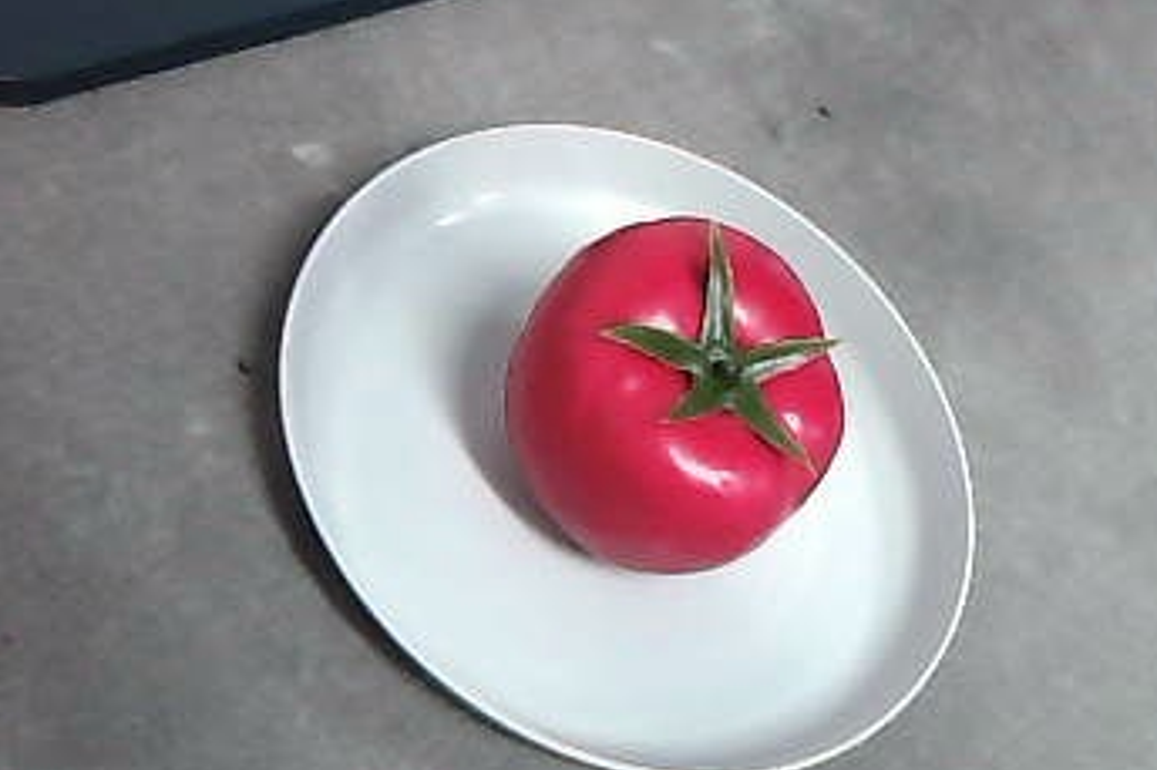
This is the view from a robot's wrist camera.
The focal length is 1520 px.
How much is the width of the tomato (centimetres)?
=> 8cm, roughly.
Tell me the distance from the viewpoint to the tomato. In centimetres, please.
=> The camera is 34cm from the tomato.
